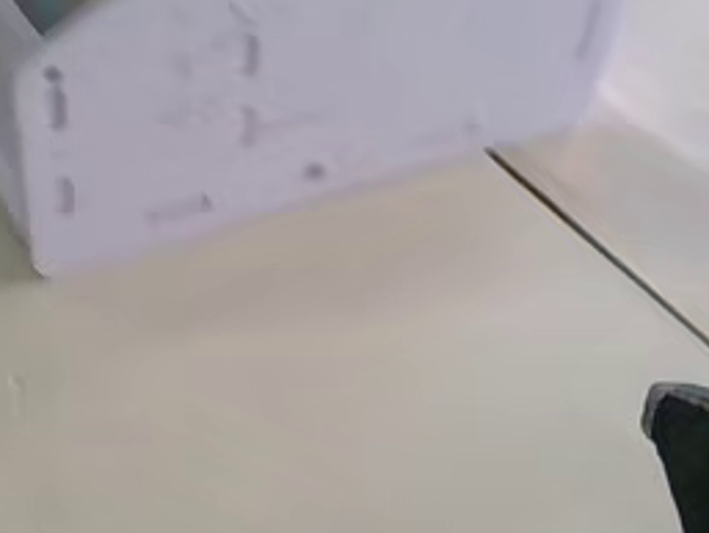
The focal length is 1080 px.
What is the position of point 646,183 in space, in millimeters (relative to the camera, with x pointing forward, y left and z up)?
(351, -88, 25)

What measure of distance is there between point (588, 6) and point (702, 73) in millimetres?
83

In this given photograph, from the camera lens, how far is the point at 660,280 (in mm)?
317

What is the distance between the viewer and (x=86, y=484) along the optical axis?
0.237m

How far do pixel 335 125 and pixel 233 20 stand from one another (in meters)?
0.053

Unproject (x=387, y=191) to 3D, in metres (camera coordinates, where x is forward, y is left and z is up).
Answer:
(0.335, -0.009, 0.022)

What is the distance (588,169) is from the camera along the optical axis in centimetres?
35.3

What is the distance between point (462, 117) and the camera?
13.35 inches

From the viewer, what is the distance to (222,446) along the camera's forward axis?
25.1 cm

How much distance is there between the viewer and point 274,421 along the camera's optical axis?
25.9 cm

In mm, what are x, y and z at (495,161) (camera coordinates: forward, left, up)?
(354, -43, 32)

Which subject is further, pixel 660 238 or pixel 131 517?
pixel 660 238

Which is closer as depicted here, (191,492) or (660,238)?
(191,492)

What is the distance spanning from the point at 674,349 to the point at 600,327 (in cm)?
1.9

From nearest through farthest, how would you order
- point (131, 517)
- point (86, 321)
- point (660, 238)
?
point (131, 517) < point (86, 321) < point (660, 238)

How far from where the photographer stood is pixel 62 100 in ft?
0.832

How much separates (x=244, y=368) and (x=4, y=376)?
6.0 centimetres

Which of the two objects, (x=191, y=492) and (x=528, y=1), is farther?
(x=528, y=1)

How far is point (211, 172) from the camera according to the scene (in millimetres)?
294

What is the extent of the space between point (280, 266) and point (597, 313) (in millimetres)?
86

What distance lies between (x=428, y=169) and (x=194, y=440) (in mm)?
132

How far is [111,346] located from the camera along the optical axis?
10.66 inches

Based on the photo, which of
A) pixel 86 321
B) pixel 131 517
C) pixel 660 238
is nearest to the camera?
pixel 131 517
